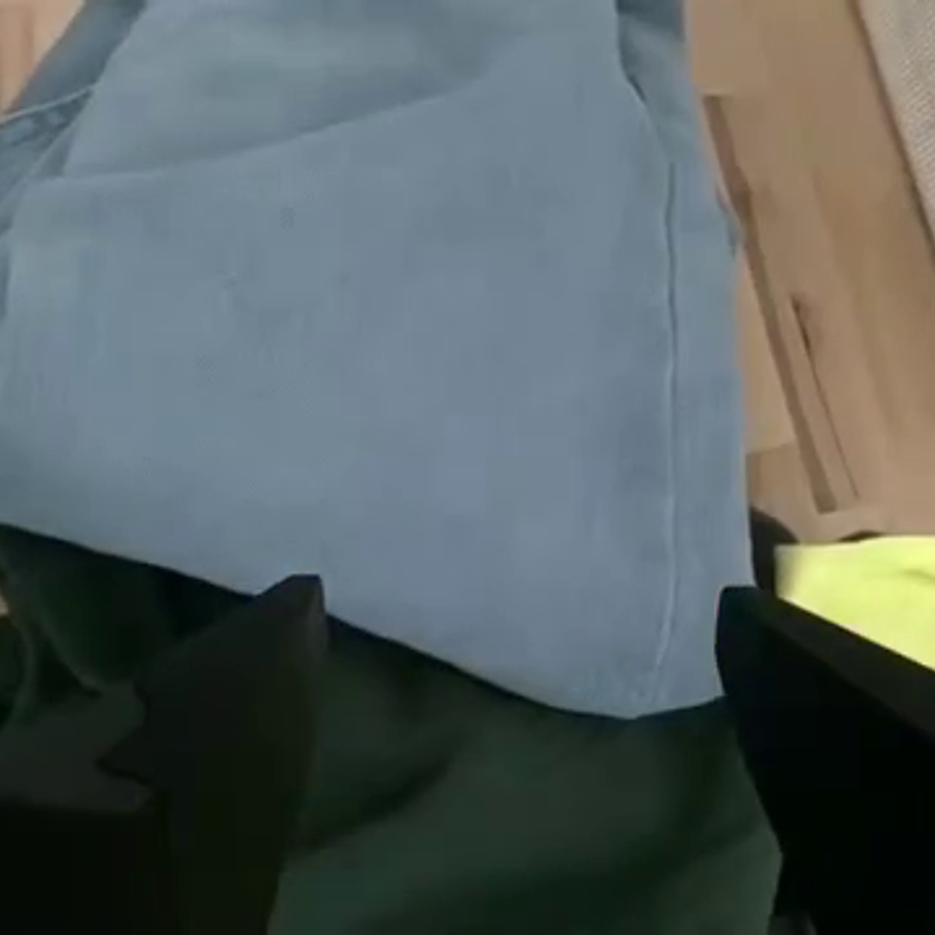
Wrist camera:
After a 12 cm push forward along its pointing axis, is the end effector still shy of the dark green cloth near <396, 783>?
No
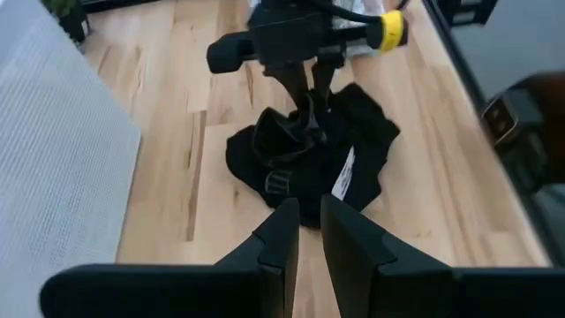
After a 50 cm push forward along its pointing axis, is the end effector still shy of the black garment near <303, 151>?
No
